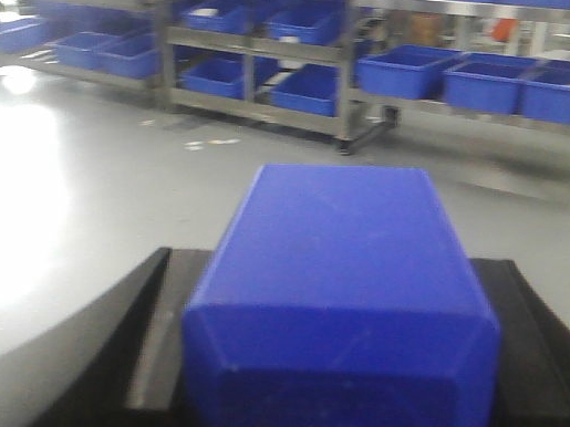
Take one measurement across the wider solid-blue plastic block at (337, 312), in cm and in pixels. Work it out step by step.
Actual span ~ 4.4 cm
Edge pixels: (185, 311), (494, 315)
Apparent span = sqrt((494 - 185)**2 + (315 - 311)**2) = 309 px
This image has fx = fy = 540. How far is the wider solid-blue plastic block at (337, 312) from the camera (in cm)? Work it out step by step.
Distance = focal length * actual span / apparent span = 540 * 4.4 / 309 = 7.7 cm
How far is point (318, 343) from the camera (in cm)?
7.5
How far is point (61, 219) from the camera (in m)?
2.25
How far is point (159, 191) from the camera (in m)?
2.46
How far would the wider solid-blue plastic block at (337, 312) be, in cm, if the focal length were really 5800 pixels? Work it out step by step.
Distance = focal length * actual span / apparent span = 5800 * 4.4 / 309 = 82.6 cm
